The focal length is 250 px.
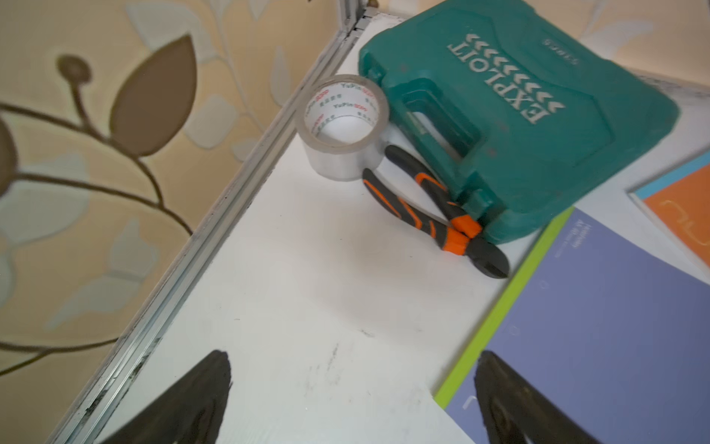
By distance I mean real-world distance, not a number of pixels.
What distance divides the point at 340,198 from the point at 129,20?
20.7 centimetres

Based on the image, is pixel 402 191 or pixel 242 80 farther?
pixel 242 80

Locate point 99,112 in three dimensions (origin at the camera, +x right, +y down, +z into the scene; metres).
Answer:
(-0.191, -0.076, 0.185)

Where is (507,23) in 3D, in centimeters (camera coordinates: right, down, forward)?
(15.9, -19.6, 26.3)

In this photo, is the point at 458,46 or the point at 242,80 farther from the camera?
the point at 242,80

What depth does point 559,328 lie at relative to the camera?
206 millimetres

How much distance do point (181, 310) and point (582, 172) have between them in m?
0.363

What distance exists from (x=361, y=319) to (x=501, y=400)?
0.150m

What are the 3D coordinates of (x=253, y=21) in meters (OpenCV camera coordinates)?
(-0.113, -0.206, 0.274)

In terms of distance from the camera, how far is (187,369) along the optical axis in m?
0.218

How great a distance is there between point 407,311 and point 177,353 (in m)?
0.209

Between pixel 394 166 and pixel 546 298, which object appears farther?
pixel 394 166

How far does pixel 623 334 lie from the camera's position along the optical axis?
0.202 m

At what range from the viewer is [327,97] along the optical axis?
27.7cm

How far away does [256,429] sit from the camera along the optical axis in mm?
198

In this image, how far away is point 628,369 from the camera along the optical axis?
0.633 ft

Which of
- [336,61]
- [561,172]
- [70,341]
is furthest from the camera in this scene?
[336,61]

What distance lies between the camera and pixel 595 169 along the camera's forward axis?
196 mm

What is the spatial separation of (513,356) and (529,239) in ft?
0.324

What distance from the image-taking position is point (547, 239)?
0.755 feet

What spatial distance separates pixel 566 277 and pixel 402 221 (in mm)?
148

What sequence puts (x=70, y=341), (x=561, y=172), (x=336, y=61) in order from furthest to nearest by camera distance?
(x=336, y=61) → (x=70, y=341) → (x=561, y=172)

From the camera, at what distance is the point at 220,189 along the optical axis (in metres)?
0.314
